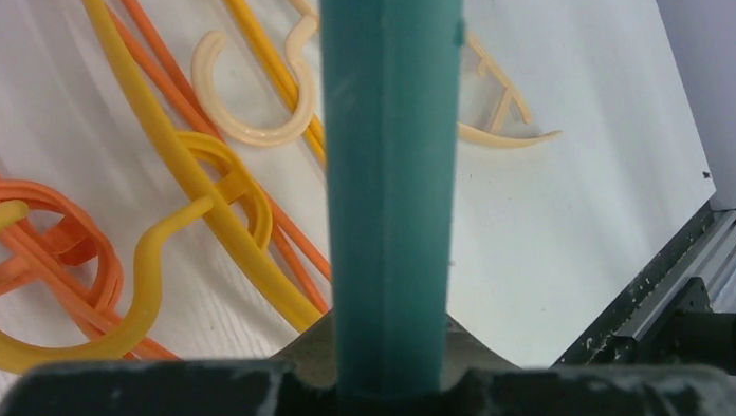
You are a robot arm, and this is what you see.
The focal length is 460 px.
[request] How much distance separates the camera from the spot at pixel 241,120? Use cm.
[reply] 25.5 cm.
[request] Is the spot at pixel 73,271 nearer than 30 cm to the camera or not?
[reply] Yes.
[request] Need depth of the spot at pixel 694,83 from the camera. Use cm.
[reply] 64.4 cm.
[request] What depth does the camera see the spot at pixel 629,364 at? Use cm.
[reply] 41.8 cm.
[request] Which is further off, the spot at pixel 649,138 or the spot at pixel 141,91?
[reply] The spot at pixel 649,138.
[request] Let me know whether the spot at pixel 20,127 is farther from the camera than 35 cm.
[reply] No.
